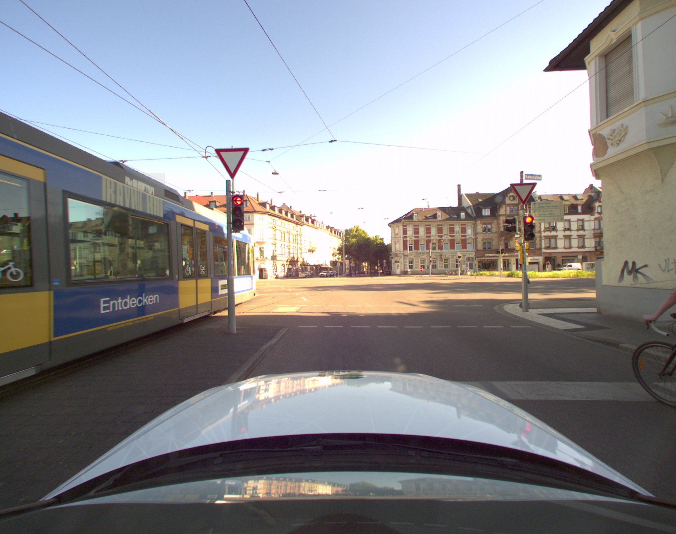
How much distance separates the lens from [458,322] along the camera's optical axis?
24.5ft

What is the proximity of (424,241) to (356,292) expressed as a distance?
45.4 m

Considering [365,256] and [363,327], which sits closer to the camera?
[363,327]

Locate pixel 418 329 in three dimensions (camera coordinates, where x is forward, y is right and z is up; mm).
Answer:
(6799, 1998, -1529)

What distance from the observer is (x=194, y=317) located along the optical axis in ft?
21.6

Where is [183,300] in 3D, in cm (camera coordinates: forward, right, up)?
(622, -354, -77)

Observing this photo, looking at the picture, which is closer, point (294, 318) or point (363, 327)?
point (363, 327)

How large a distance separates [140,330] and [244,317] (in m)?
3.60

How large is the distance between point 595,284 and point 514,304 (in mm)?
2905

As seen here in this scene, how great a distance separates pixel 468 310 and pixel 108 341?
9.75m

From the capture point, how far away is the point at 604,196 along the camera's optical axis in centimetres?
751

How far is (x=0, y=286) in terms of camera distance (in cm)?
302

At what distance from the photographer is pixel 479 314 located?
28.8 ft

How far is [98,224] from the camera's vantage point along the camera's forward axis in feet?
21.7

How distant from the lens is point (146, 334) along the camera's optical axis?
4885 millimetres

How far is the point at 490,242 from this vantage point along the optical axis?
57921 millimetres

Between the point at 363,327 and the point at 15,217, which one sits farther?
the point at 363,327

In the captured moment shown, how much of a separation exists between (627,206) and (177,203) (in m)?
11.2

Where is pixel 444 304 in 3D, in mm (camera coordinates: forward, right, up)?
(10940, 4291, -1498)

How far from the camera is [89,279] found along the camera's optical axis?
12.9 ft

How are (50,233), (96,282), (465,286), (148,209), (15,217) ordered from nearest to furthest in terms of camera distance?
1. (15,217)
2. (50,233)
3. (96,282)
4. (148,209)
5. (465,286)

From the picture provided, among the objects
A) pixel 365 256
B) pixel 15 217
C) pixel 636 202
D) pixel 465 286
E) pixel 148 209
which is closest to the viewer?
pixel 15 217

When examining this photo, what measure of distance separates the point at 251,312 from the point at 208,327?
7.79 feet
